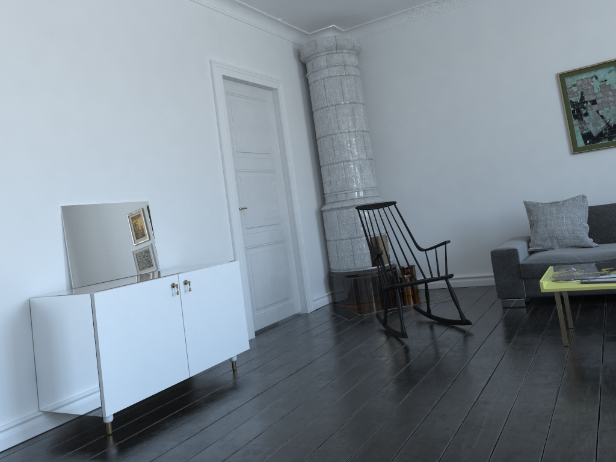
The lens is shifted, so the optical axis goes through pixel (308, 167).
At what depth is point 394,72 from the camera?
6.10 metres

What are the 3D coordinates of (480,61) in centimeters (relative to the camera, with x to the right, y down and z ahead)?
(183, -113, 562)

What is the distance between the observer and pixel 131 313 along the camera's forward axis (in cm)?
287

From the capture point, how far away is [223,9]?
5.03m

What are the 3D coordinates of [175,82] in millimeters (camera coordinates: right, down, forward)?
(-1074, -698, 4310)

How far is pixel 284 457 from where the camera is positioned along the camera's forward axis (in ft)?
7.16

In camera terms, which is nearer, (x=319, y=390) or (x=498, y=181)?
(x=319, y=390)

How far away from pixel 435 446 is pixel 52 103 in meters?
2.85

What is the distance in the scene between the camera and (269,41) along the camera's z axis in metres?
5.68

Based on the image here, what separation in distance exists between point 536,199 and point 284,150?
2.60 meters

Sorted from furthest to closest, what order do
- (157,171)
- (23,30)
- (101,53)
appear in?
(157,171), (101,53), (23,30)

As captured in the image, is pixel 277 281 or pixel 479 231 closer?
pixel 277 281

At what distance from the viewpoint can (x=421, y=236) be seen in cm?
592

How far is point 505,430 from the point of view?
2150mm

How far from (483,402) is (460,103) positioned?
12.5 ft

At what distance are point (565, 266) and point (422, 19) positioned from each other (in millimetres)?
6001

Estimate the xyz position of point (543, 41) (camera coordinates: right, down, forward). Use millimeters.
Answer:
(2362, -1264, 5312)

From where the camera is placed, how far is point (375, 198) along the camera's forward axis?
5753 millimetres

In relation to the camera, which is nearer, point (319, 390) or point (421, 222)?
point (319, 390)

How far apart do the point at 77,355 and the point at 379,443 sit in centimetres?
160

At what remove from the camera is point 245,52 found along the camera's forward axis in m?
5.25

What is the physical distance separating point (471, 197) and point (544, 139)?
0.93 metres

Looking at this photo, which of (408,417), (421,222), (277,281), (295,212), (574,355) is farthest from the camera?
(421,222)
